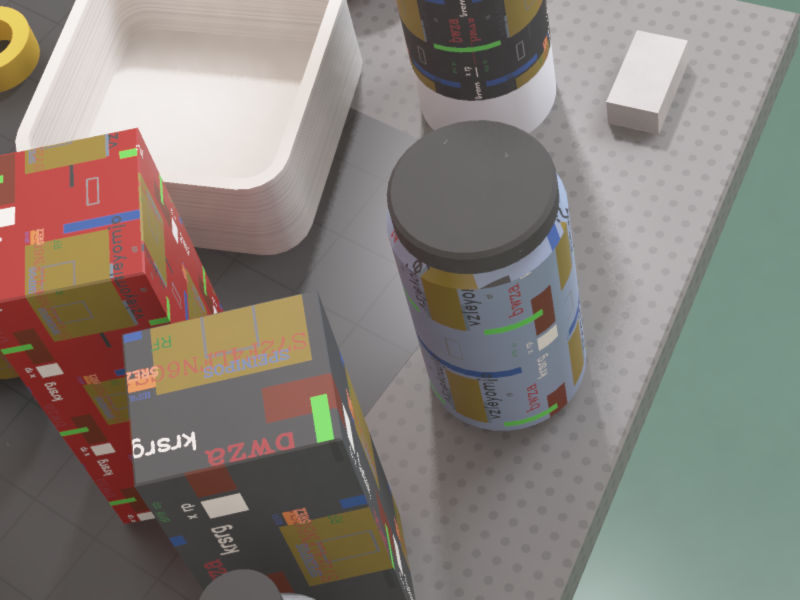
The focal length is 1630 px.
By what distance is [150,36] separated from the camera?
3.166 ft

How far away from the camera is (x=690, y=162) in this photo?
86.0 cm

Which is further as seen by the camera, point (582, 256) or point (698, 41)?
point (698, 41)

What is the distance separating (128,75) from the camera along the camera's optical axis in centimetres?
95.1

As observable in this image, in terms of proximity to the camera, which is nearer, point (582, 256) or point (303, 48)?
point (582, 256)

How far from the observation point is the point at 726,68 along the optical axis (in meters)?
0.889

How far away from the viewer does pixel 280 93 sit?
3.036ft

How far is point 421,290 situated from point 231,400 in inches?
5.34

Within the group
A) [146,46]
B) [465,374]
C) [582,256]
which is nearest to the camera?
[465,374]

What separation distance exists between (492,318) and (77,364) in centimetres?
17.6

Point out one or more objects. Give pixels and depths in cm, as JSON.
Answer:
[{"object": "jar", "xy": [488, 272], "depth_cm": 67.8}, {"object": "bin", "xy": [211, 105], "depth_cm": 92.9}]

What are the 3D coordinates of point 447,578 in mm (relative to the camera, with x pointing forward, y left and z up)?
(755, -22, -129)

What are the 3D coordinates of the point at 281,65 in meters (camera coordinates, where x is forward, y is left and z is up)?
(0.937, 0.068, 0.135)

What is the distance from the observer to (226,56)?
94.7 cm

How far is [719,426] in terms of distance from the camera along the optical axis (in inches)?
60.45

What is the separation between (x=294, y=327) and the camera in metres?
0.602

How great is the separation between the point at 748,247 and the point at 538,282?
99.1 cm

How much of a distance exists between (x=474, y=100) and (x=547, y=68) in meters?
0.046
